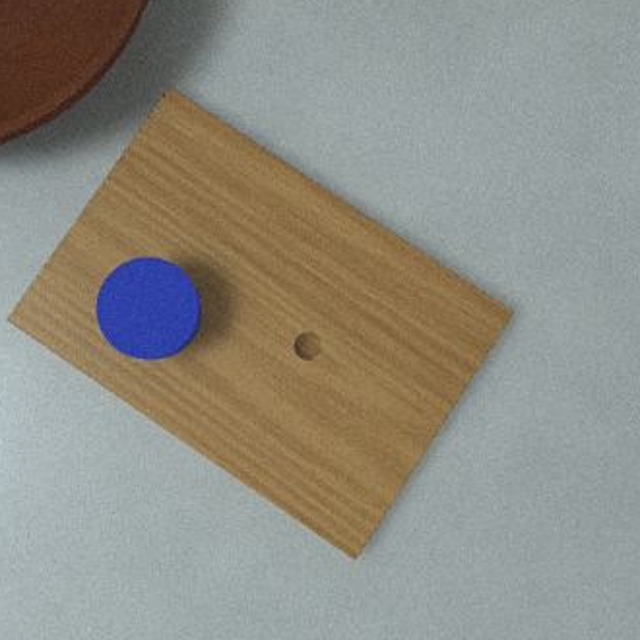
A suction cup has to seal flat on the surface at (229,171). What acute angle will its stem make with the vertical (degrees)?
0 deg
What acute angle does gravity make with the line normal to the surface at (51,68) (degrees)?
30 deg
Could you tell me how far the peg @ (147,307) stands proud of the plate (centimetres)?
2.2 cm
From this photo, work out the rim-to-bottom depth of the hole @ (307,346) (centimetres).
0.6 cm
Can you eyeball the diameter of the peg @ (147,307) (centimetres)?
3.5 cm
